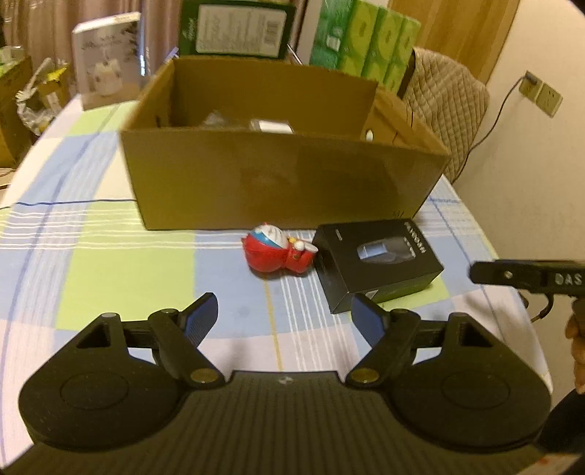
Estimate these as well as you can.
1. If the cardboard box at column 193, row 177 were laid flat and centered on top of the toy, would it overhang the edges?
yes
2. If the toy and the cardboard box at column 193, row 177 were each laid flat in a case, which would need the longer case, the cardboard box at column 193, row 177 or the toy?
the cardboard box
